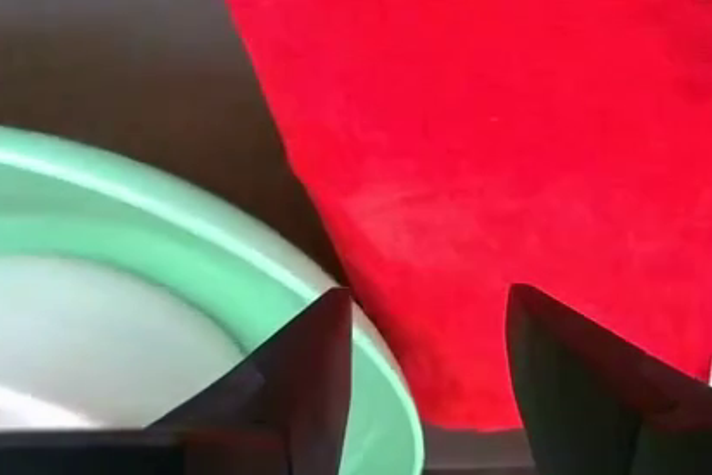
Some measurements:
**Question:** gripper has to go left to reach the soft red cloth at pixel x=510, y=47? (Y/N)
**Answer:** N

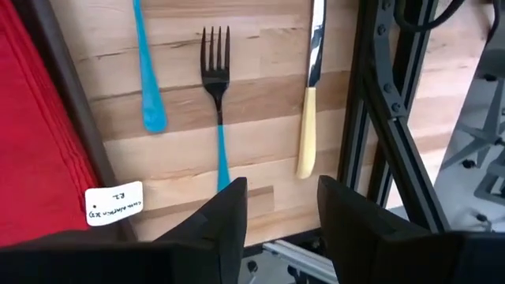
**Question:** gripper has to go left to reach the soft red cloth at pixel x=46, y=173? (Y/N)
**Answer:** Y

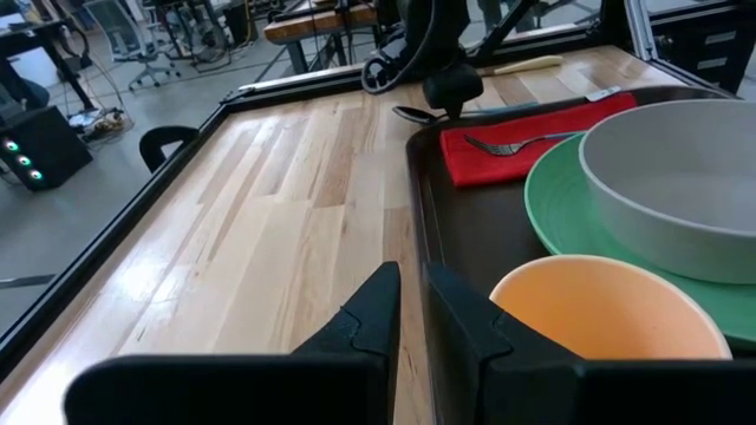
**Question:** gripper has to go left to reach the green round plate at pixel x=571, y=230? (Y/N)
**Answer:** N

